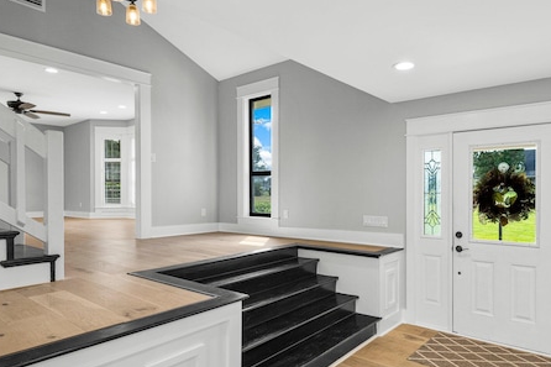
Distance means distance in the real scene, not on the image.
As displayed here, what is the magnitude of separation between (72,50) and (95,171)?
614 centimetres

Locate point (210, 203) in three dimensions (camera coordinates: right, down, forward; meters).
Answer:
(-0.99, 0.32, 6.01)

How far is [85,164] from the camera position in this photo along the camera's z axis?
1023 centimetres

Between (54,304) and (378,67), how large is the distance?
2690mm

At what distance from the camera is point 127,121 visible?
10220mm

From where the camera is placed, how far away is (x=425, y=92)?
142 inches

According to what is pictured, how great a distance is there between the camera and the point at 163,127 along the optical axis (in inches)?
213

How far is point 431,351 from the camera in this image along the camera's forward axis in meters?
3.18

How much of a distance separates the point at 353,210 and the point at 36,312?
10.4 feet

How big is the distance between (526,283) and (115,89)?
23.3ft

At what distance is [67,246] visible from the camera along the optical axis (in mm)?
4693

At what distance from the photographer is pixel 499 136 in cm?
333

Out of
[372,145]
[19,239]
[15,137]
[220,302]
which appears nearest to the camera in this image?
[220,302]

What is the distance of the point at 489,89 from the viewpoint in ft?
11.1

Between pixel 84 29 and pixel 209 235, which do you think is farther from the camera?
pixel 209 235

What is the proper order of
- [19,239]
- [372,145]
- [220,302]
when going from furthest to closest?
[372,145] → [19,239] → [220,302]

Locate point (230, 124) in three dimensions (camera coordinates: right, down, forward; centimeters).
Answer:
(-66, -90, 590)

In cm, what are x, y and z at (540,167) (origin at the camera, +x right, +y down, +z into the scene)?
(238, -15, 311)

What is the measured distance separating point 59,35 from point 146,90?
3.54ft

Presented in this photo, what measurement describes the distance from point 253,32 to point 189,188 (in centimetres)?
360

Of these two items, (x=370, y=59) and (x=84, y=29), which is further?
(x=84, y=29)

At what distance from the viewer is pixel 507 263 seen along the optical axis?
326 centimetres

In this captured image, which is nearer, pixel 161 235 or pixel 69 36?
pixel 69 36
